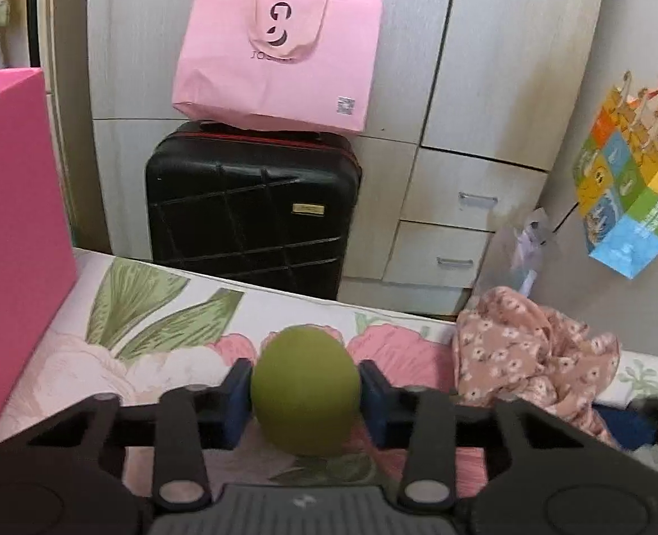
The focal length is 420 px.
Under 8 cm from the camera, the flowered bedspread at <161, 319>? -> no
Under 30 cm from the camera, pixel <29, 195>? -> yes
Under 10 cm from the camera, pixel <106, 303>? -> no
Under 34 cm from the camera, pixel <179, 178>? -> no
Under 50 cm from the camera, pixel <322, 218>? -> no
